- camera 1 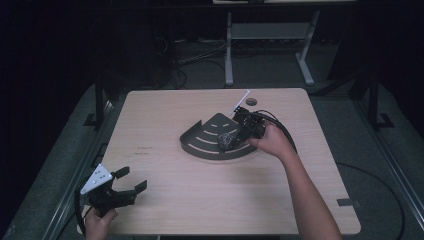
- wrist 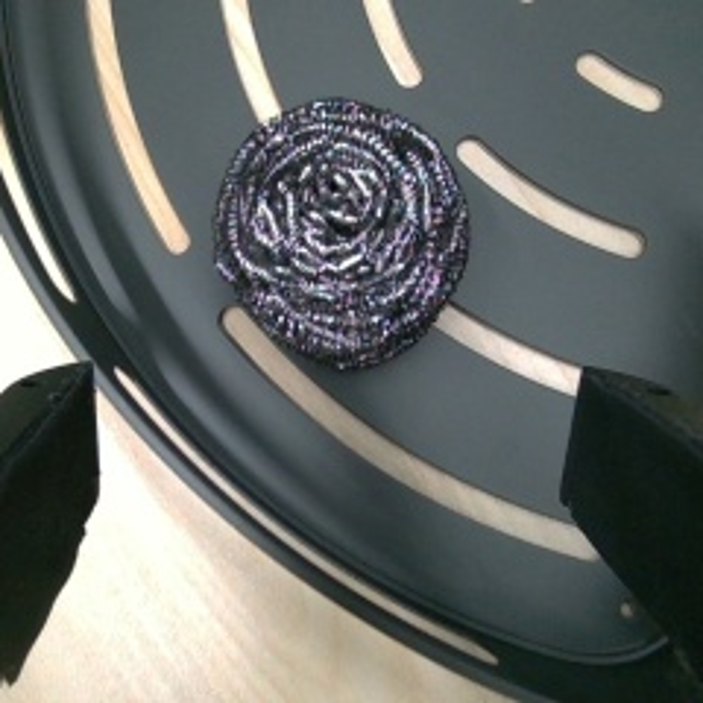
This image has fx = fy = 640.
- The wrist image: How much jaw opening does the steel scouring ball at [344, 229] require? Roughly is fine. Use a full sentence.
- The span of the steel scouring ball at [344, 229] from edge to edge is 6 centimetres.
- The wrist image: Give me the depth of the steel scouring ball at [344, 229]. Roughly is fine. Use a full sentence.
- Relative to the camera, the steel scouring ball at [344, 229] sits at a depth of 14 centimetres.
